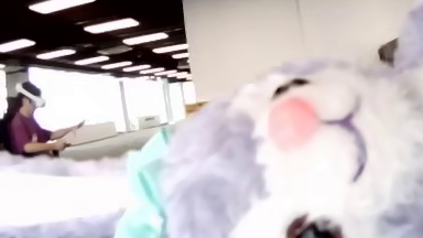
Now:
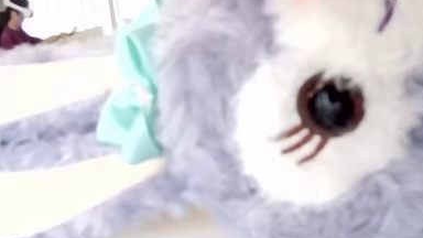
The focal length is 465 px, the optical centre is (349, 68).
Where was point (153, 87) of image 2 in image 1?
[163, 214]
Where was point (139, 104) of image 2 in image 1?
[151, 223]
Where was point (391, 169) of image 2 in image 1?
out of view
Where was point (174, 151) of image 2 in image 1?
out of view
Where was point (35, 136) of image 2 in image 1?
out of view
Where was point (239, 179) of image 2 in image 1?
out of view
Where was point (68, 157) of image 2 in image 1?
out of view
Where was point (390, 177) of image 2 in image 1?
out of view
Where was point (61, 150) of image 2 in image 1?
out of view
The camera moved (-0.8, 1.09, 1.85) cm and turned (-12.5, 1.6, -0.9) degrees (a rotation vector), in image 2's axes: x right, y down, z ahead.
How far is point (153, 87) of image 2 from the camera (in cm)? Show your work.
Match in image 1: (163, 214)
Lens distortion: too large to triangulate
Estimated depth ≈ 13.3 cm
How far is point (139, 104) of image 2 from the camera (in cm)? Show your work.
Match in image 1: (151, 223)
Lens distortion: too large to triangulate
Estimated depth ≈ 13.7 cm
